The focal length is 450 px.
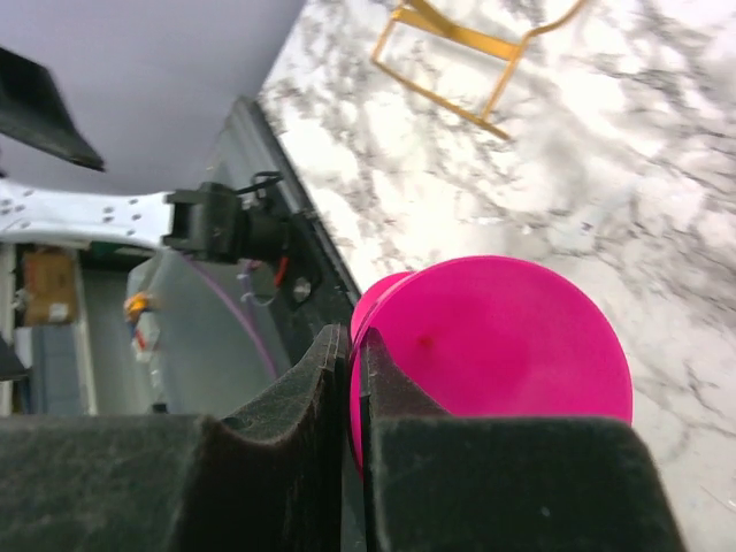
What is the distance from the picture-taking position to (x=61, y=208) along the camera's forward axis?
0.48 meters

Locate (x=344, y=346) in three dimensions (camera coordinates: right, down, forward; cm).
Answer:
(-0.7, 1.8, 12.1)

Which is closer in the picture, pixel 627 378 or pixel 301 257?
pixel 627 378

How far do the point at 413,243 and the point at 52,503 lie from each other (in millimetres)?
421

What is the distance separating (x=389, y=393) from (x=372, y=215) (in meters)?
0.41

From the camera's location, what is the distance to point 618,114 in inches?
12.42

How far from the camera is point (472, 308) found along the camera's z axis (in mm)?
161

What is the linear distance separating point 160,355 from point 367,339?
0.89 metres

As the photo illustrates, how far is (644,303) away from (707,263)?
0.04m

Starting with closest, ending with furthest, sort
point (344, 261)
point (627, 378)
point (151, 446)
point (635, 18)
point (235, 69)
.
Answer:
point (151, 446)
point (627, 378)
point (635, 18)
point (344, 261)
point (235, 69)

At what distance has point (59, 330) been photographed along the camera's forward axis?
2078 mm

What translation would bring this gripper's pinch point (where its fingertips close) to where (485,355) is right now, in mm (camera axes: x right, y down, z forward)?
(48, 9, 17)

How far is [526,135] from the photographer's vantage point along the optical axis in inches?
14.39

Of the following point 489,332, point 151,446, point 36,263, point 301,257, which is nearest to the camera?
point 151,446

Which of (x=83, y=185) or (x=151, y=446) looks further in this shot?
(x=83, y=185)

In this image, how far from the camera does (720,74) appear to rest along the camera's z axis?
0.901ft

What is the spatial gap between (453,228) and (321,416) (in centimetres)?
34.8

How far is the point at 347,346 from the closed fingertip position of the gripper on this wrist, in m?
0.03

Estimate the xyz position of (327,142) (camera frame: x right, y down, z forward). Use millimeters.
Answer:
(-55, -170, 559)

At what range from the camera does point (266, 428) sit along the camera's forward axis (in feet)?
0.22

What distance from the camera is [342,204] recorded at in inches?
20.74

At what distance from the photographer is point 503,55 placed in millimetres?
337

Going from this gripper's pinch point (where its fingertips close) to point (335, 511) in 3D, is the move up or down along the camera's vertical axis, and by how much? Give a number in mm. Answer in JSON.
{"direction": "down", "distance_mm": 19}

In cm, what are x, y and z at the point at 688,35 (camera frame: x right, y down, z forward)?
(20.5, -15.8, 28.9)

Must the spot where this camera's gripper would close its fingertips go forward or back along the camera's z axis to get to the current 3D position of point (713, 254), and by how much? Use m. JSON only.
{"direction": "forward", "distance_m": 0.121}

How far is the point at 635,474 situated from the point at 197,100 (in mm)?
803

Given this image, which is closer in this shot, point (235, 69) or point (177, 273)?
point (235, 69)
